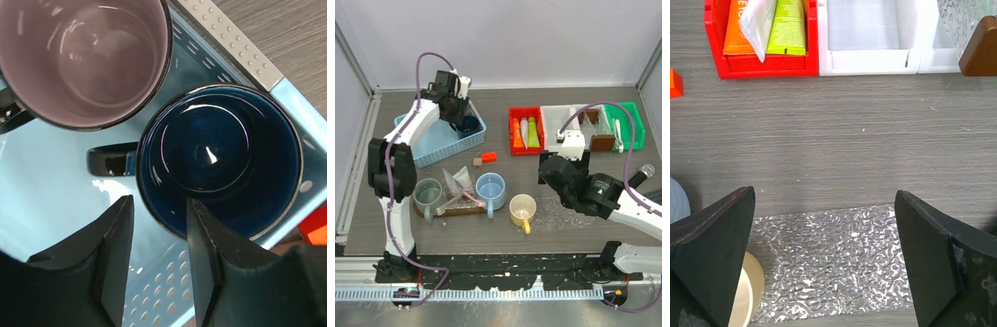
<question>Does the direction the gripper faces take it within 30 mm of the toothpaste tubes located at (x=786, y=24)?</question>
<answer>no</answer>
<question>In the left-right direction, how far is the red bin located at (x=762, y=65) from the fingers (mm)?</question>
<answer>left by 74 mm</answer>
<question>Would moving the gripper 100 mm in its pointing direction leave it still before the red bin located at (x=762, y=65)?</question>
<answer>yes</answer>
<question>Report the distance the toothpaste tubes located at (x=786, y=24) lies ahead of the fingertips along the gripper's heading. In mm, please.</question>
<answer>about 268 mm</answer>
